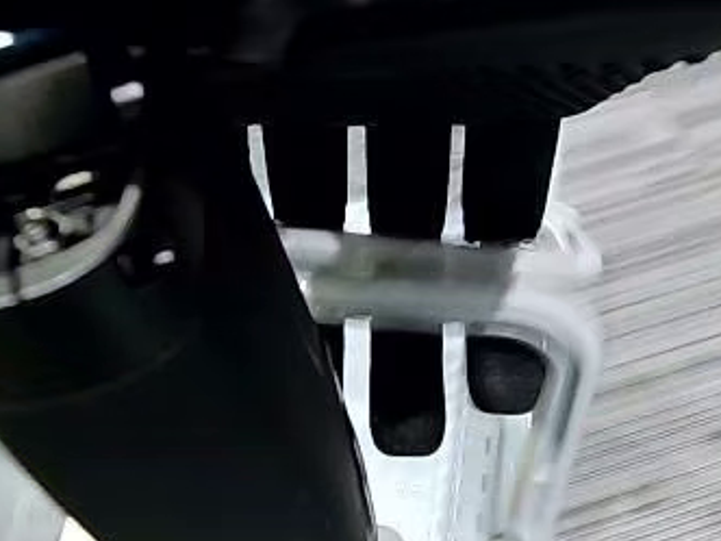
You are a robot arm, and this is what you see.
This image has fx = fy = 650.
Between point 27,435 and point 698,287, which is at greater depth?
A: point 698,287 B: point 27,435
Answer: A
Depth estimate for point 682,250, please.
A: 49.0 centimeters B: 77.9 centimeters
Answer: B
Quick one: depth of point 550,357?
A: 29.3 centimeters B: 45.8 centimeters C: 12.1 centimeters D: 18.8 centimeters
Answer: C
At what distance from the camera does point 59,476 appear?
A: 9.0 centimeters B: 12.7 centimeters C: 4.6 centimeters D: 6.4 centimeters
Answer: D
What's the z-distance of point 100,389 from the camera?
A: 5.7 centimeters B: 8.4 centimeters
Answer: A
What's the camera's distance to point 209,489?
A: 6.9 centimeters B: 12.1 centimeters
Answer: A
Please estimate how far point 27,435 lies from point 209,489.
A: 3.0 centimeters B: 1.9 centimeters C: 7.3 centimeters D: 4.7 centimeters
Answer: B
